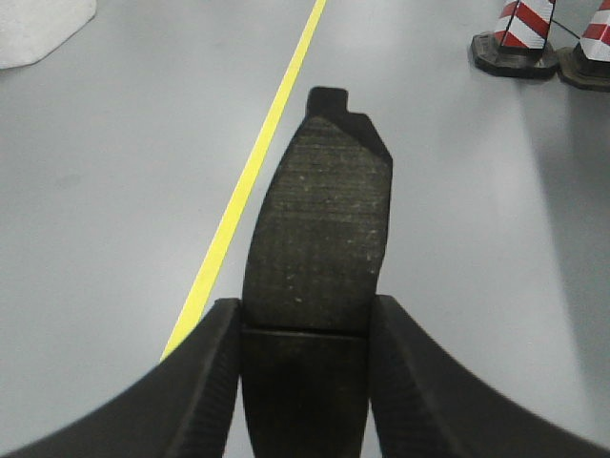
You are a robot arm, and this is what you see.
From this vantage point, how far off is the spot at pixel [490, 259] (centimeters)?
142.4 cm
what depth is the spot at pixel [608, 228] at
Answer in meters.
1.524 m
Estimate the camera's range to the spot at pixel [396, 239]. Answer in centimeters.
146.9 cm
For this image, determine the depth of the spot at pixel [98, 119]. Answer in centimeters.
189.1 cm
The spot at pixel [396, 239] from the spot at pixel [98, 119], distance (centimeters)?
127.1 cm
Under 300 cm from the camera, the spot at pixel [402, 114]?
Yes
